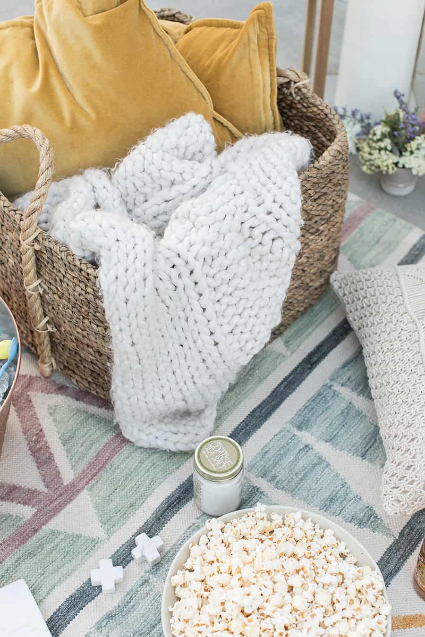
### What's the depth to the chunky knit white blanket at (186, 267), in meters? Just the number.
1.424

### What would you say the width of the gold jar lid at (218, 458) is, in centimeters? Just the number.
6.8

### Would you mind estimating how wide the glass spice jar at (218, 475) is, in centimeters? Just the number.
6.9

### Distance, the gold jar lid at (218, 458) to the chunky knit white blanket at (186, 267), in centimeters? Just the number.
26.9

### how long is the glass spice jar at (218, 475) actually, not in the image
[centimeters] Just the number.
11.3

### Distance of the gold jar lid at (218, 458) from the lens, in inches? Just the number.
56.4

